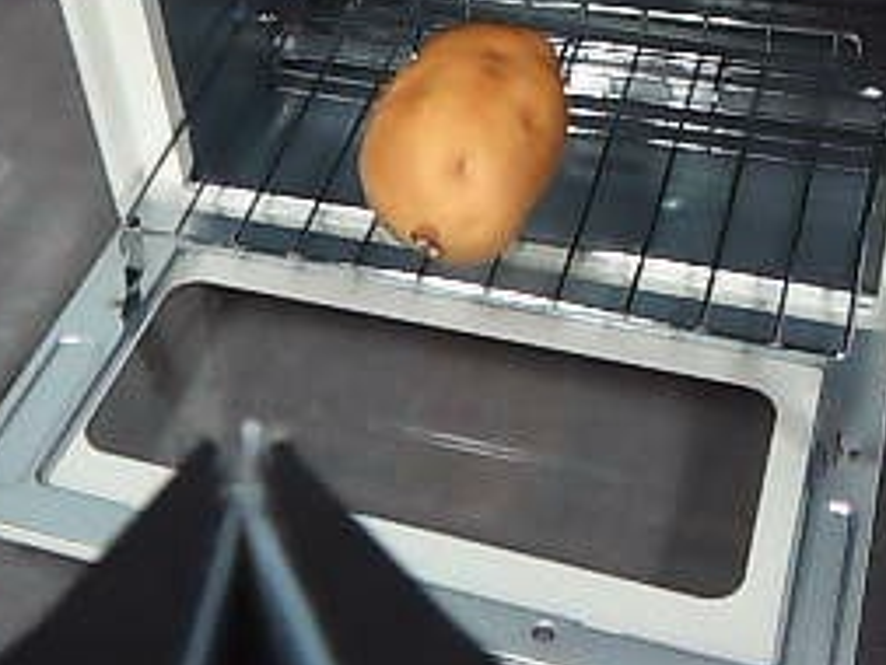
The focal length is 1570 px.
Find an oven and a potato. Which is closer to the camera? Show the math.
Oven: at (884, 61), depth ~ 61.0 cm
Potato: at (464, 131), depth ~ 50.3 cm
Depths: 50.3 < 61.0
Answer: potato
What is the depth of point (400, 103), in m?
0.521
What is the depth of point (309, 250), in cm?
60.6
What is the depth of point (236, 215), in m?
0.618
